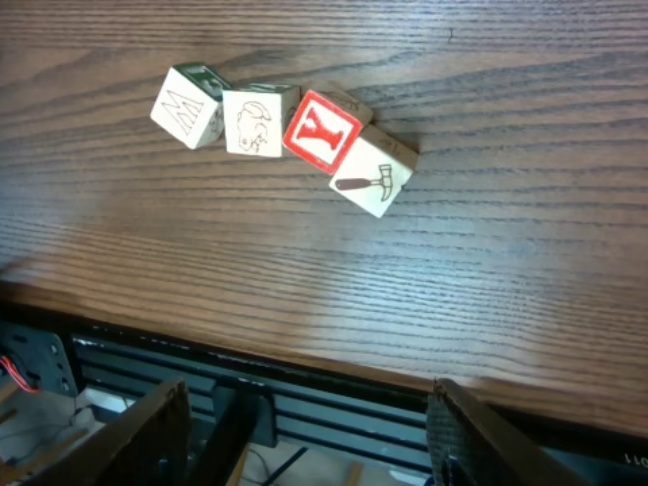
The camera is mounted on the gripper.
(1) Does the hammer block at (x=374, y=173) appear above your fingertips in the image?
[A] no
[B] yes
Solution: [B]
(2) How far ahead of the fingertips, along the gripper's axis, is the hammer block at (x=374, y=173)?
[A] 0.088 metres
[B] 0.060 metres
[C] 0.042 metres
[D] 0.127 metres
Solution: [D]
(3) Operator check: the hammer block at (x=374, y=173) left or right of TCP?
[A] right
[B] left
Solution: [A]
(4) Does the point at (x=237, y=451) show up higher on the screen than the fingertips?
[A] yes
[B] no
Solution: [B]
